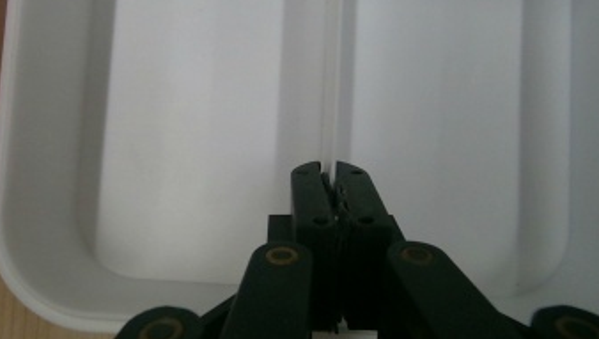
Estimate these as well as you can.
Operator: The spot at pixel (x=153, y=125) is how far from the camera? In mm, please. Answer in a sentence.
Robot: The camera sees the spot at pixel (x=153, y=125) at a depth of 173 millimeters.
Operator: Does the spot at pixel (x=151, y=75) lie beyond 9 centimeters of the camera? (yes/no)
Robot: yes
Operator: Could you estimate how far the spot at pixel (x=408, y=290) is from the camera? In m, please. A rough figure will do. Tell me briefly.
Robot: The spot at pixel (x=408, y=290) sits 0.06 meters from the camera.
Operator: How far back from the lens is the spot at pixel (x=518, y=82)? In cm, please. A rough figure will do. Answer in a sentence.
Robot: The spot at pixel (x=518, y=82) has a depth from the camera of 18 centimeters.
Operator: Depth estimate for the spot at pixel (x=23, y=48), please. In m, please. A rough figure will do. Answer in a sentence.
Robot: From the viewpoint of this photo, the spot at pixel (x=23, y=48) is 0.12 meters away.
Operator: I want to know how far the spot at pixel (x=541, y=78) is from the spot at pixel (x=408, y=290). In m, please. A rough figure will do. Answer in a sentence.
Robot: Measured point to point, the spot at pixel (x=541, y=78) and the spot at pixel (x=408, y=290) are 0.16 meters apart.
